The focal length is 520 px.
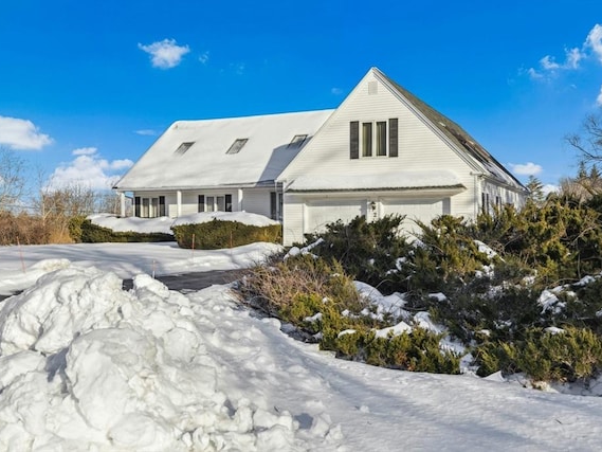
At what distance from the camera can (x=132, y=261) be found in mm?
14873

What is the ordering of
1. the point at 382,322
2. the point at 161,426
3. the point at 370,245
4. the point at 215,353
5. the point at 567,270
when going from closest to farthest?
1. the point at 161,426
2. the point at 215,353
3. the point at 382,322
4. the point at 567,270
5. the point at 370,245

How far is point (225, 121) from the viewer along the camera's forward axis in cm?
3095

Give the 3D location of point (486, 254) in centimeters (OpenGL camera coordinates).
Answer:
(262, -40, -732)

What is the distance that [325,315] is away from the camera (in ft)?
19.5

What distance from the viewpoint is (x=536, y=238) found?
7.82 meters

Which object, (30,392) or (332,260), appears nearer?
(30,392)

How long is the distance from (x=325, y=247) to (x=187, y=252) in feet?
32.6

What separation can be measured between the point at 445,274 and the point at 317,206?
564 inches

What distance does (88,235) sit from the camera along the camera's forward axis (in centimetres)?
2397

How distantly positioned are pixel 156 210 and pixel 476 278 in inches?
911

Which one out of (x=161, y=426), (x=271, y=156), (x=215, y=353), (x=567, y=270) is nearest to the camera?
(x=161, y=426)

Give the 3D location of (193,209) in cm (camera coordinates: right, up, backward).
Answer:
(-548, 86, -2640)

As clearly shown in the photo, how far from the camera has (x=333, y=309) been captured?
6243 mm

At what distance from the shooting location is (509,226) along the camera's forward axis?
26.4ft

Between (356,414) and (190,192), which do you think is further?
(190,192)

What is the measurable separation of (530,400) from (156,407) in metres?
2.81

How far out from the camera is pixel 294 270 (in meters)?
7.57

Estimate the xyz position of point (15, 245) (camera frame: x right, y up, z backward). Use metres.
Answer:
(-11.41, -0.76, -20.83)

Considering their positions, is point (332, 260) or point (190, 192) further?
point (190, 192)

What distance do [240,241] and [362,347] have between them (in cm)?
1470

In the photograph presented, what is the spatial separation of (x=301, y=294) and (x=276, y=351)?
4.97 feet

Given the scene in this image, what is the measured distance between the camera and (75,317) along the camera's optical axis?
3944 millimetres
